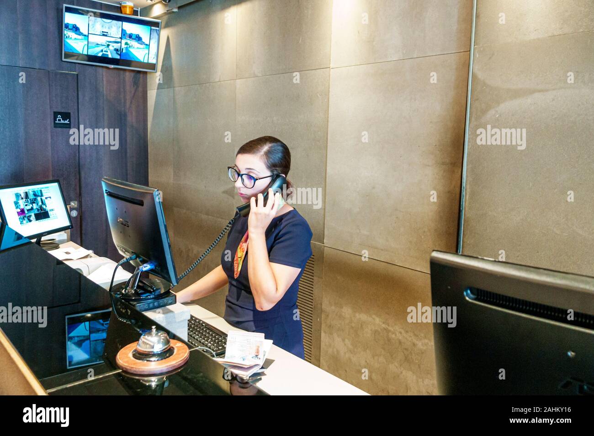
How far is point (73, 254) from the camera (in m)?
3.279
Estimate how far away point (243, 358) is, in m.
1.396
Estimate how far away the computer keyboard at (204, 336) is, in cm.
176.6
